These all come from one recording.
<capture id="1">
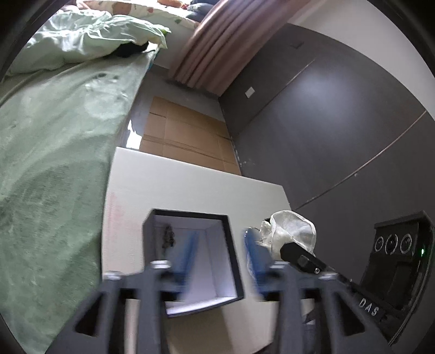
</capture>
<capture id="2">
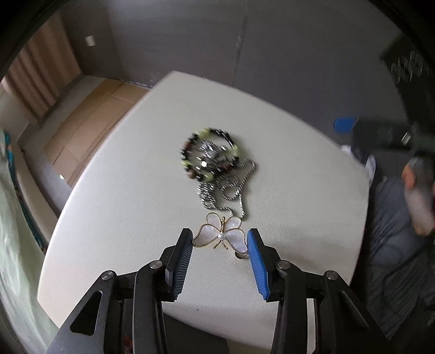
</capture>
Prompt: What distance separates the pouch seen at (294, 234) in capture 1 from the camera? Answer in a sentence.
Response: Looking through the camera, the pouch seen at (294, 234) in capture 1 is about 6.0 inches away.

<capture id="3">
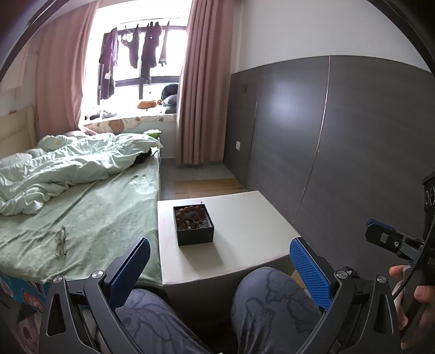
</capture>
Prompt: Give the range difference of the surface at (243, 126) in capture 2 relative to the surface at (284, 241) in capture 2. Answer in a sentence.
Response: The depth of the surface at (243, 126) in capture 2 exceeds that of the surface at (284, 241) in capture 2 by 1.5 inches.

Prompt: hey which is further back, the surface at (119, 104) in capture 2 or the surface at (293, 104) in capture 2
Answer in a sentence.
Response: Checking the surface at (119, 104) in capture 2 against the surface at (293, 104) in capture 2, the farther from the camera turns out to be the surface at (119, 104) in capture 2.

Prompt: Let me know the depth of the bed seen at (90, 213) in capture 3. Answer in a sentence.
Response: The estimated depth of the bed seen at (90, 213) in capture 3 from the camera is 19.7 inches.

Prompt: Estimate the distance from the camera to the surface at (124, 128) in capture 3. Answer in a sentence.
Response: Along the camera's viewing axis, the surface at (124, 128) in capture 3 is 65.2 inches out.

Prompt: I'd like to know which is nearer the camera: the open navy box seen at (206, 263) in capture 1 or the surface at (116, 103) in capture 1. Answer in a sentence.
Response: Weighing the open navy box seen at (206, 263) in capture 1 against the surface at (116, 103) in capture 1 for camera distance, the nearer is the open navy box seen at (206, 263) in capture 1.

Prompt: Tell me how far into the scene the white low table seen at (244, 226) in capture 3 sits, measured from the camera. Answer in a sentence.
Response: The white low table seen at (244, 226) in capture 3 sits 21.6 inches from the camera.

